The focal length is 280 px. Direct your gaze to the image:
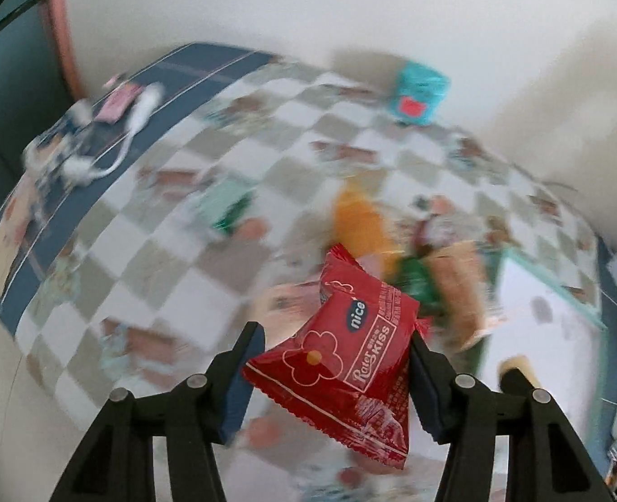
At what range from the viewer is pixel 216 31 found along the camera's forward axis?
19.47 inches

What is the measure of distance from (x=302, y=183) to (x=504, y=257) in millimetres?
278

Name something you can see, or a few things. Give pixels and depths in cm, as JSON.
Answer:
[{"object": "flower", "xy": [313, 357], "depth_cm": 8.6}, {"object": "checkered tablecloth", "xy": [158, 263], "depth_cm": 26.5}]

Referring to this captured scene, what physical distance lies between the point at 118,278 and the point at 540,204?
0.667 meters

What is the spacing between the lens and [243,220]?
30.0 centimetres

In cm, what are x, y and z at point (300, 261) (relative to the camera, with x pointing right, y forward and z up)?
(-0.8, 28.5, -1.1)

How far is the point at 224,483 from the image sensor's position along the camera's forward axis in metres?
0.174

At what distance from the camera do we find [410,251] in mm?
285

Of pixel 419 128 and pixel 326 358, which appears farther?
pixel 419 128

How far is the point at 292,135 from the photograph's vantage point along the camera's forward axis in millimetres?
371

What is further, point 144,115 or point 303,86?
point 303,86

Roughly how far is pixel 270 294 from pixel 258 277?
0.049m

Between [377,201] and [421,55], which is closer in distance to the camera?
[377,201]

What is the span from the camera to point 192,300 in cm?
25.3

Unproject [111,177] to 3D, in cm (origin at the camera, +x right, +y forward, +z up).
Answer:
(-27.9, 30.9, 10.3)

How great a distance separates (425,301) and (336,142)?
25.3 cm

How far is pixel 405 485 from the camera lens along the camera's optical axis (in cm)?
18.4

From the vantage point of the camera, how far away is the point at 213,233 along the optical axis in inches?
11.35
